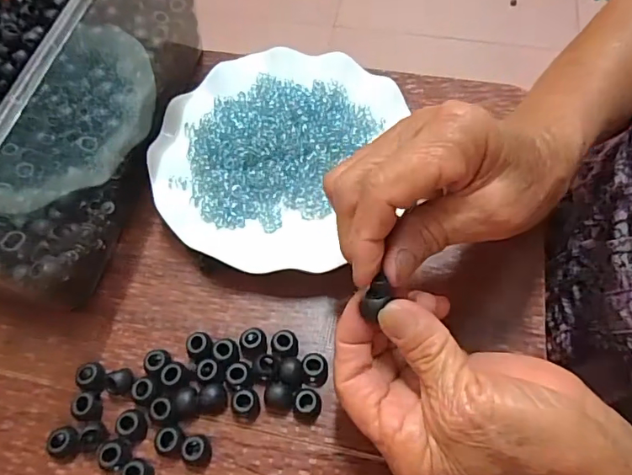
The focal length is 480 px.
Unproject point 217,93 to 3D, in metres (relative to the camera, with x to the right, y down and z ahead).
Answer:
(-0.075, -0.109, 0.361)

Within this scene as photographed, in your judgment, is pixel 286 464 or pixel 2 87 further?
pixel 2 87

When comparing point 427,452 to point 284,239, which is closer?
point 427,452

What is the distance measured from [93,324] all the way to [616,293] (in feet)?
1.01

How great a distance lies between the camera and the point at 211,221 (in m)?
0.32

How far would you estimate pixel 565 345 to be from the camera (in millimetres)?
332

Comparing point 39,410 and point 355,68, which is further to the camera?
point 355,68

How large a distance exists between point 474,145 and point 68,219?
256 mm

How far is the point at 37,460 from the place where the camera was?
271 millimetres

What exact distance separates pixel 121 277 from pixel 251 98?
15.6 centimetres

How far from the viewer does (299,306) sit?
0.30 meters

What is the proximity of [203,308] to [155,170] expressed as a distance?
0.10 m

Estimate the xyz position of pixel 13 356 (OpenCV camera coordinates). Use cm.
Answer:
(-18.5, 7.2, 30.0)

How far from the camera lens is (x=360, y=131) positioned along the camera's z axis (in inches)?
13.46

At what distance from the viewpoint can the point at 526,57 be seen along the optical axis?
45.84 inches

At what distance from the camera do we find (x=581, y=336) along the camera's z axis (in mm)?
321

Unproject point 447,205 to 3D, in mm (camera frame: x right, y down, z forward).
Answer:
(57, -14, 208)

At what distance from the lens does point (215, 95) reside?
0.36 m

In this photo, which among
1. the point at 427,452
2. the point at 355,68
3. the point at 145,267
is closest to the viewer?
the point at 427,452

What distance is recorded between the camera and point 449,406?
0.639 ft

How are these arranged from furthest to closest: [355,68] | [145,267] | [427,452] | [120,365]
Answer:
[355,68], [145,267], [120,365], [427,452]

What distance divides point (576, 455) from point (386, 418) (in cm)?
7.3

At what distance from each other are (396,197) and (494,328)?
143 millimetres
